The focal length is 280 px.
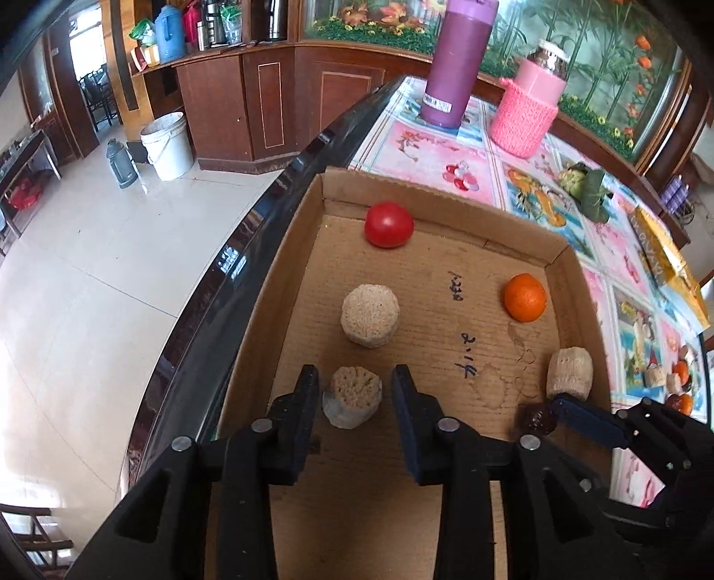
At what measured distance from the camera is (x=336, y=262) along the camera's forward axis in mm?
173

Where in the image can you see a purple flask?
(455, 63)

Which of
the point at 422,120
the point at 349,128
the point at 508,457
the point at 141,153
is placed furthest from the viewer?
the point at 141,153

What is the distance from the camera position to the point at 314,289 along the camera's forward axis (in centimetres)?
16.3

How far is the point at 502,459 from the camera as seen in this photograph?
0.205ft

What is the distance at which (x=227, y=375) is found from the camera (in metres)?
0.135

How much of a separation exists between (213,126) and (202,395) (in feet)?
4.933

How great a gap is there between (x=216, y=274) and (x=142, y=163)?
2.197 m

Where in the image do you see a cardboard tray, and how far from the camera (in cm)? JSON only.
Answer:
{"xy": [446, 286], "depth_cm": 17.3}

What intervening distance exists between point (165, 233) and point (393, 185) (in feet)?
4.544

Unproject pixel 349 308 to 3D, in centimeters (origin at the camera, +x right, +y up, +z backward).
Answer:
(-0.3, -0.4, -13.5)

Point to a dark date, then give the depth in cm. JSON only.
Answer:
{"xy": [538, 420], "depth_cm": 12.3}

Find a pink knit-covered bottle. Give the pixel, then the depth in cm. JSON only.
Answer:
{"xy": [531, 107], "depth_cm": 23.3}

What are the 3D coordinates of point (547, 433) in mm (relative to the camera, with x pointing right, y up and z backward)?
(113, -79, -119)

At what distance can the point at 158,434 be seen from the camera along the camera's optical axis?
0.112 m

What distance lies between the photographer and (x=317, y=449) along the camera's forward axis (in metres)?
0.118

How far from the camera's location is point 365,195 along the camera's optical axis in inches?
6.97

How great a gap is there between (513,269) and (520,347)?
6.7cm

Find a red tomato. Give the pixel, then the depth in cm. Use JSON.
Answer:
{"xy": [388, 224], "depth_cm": 16.6}

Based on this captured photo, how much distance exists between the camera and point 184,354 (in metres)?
0.138

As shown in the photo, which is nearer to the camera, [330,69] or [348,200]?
[348,200]

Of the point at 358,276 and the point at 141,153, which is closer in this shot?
the point at 358,276
